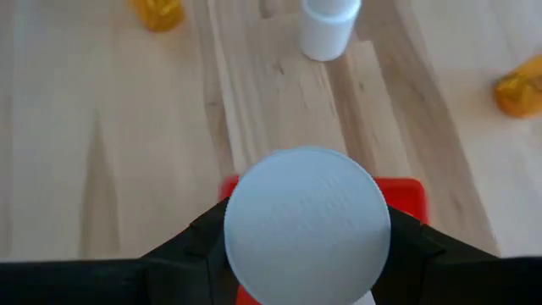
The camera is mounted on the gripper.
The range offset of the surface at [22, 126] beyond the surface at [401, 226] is 5.9 inches.
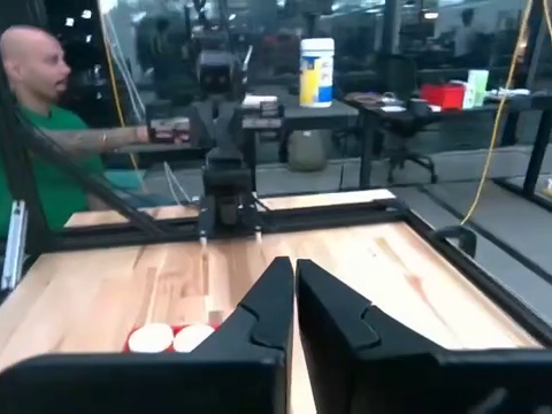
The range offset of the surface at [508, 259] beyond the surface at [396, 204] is 58.9 inches.
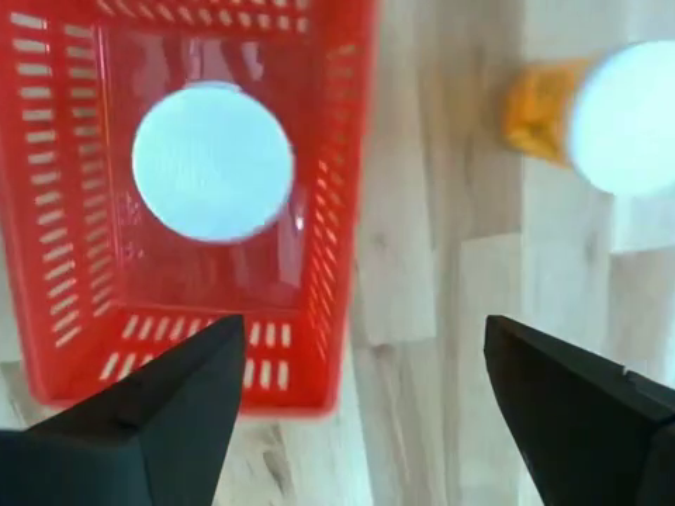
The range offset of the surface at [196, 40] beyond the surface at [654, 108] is 1.7 inches.
